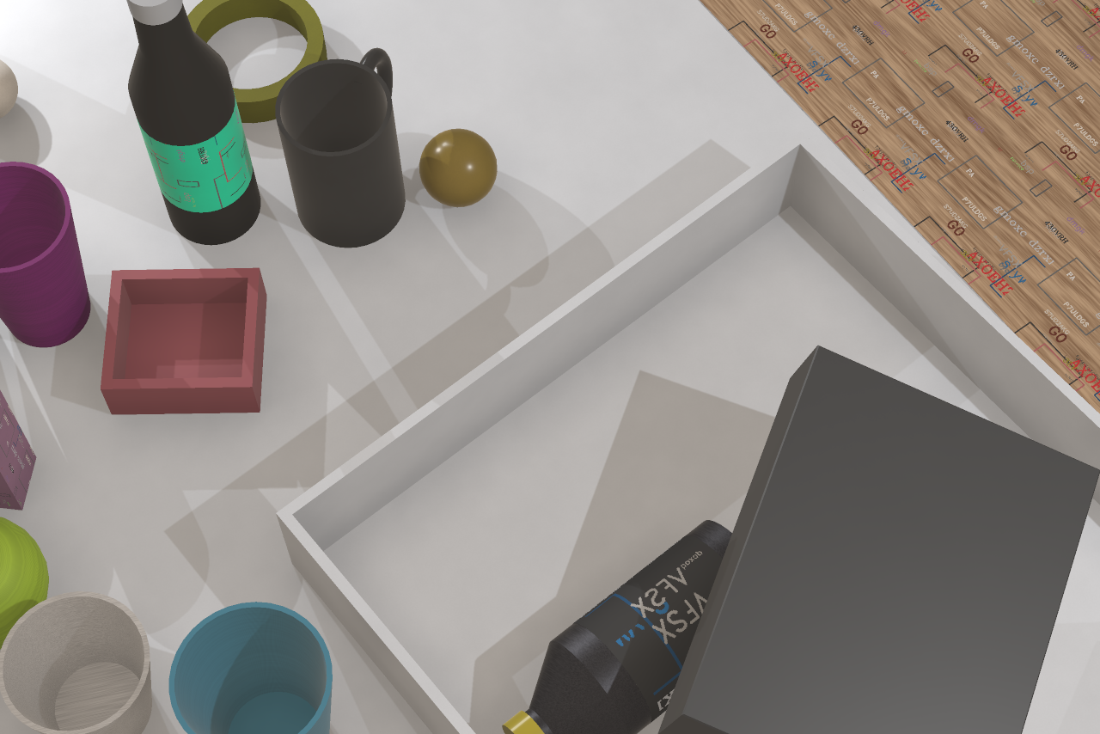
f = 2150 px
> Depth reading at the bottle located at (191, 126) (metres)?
About 1.26 metres from the camera.
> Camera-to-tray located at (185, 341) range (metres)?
It's about 1.34 metres away.
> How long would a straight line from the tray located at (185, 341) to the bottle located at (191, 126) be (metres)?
The distance is about 0.15 metres.
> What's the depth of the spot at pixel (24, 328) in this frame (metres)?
Maybe 1.32 metres.
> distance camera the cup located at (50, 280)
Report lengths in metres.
Its depth is about 1.27 metres.
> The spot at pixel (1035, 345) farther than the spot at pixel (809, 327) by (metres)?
0.94 metres.
